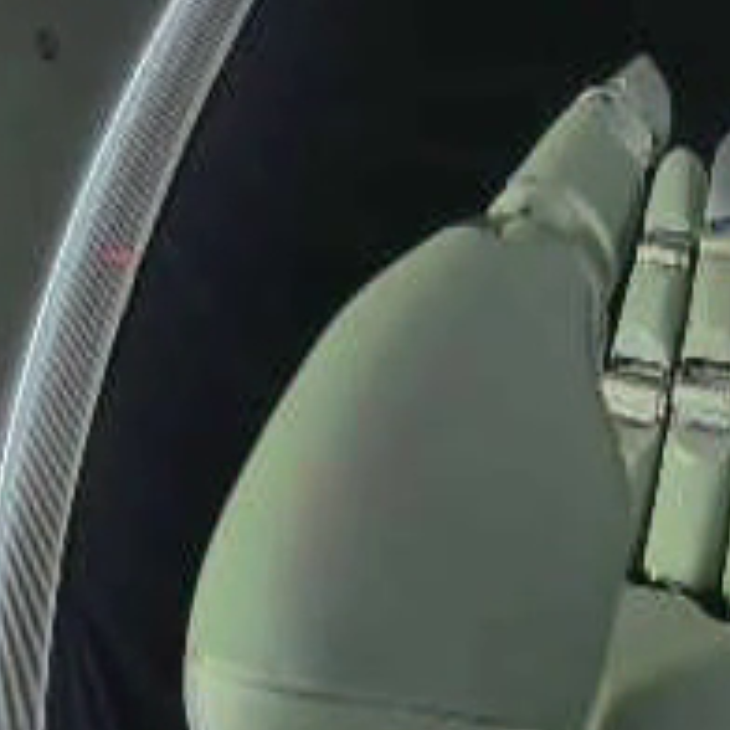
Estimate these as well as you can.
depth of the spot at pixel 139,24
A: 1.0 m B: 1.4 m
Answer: B
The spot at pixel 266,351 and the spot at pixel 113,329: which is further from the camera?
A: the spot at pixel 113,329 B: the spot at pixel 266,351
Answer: A
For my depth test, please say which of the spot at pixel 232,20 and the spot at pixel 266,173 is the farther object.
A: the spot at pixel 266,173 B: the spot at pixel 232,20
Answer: B
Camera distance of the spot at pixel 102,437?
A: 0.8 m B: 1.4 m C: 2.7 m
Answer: B
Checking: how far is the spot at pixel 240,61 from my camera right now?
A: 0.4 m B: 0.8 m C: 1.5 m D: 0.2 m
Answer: C
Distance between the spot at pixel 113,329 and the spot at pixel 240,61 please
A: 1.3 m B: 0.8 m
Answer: B
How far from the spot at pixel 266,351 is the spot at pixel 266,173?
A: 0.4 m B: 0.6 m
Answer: A
